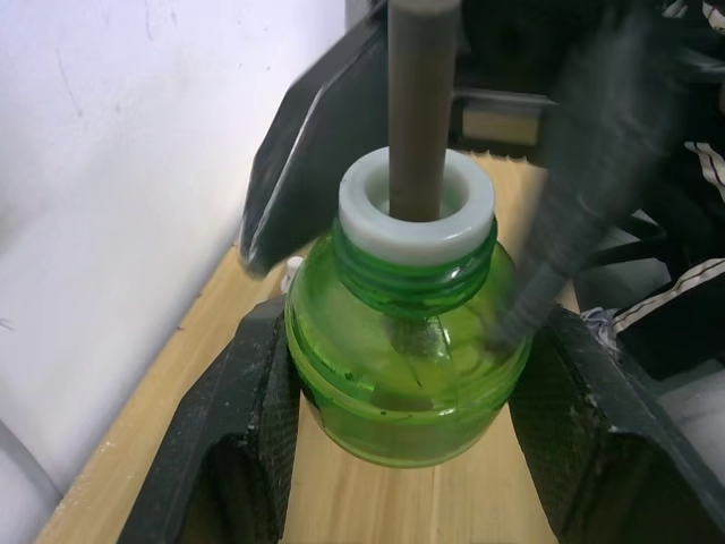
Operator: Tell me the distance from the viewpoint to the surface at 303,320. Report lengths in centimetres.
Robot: ~7.0 centimetres.
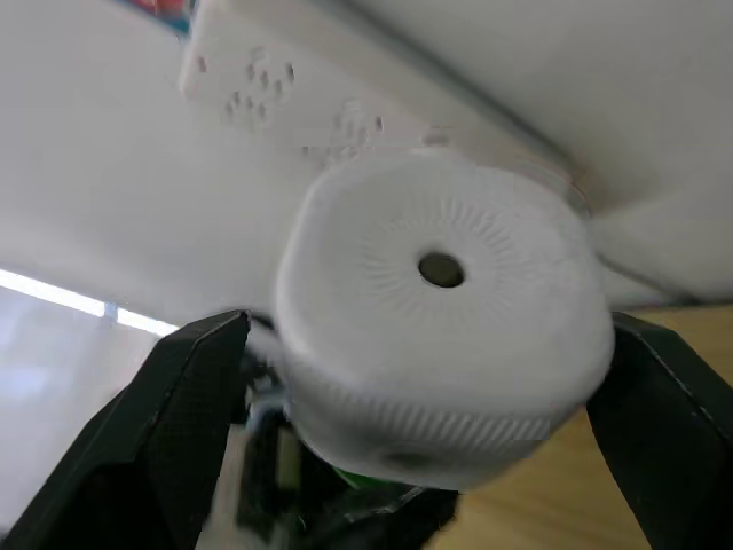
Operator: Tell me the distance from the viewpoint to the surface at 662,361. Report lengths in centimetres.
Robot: ~7.0 centimetres.
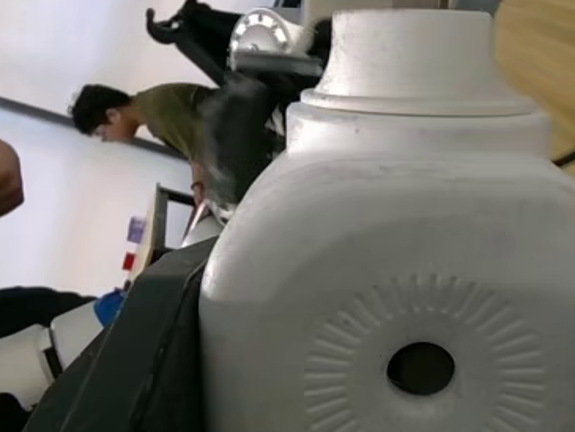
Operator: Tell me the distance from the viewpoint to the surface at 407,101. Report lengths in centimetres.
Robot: ~7.6 centimetres.
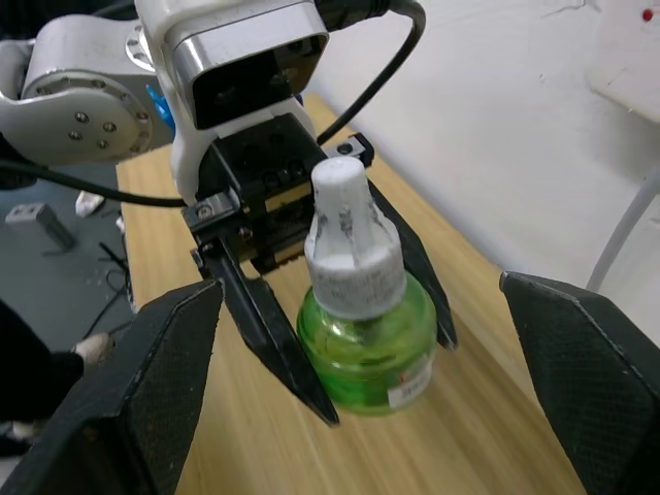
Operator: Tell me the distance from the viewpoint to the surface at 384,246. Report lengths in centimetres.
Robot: ~10.6 centimetres.
